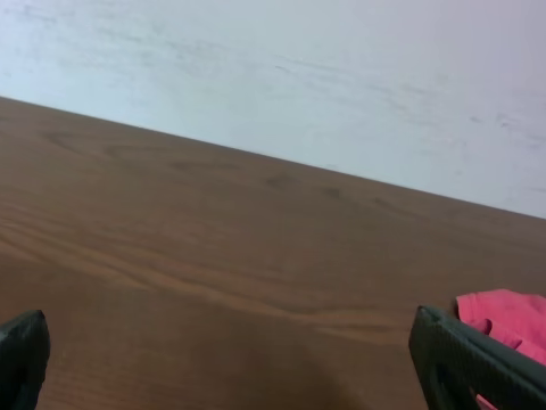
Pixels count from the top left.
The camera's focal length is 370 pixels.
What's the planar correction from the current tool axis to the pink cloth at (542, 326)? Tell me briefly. It's 29.3 centimetres to the right and 17.5 centimetres down.
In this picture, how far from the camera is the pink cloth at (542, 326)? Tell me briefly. It's 34.1 centimetres away.
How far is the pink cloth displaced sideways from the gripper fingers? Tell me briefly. Around 29.3 centimetres to the right.
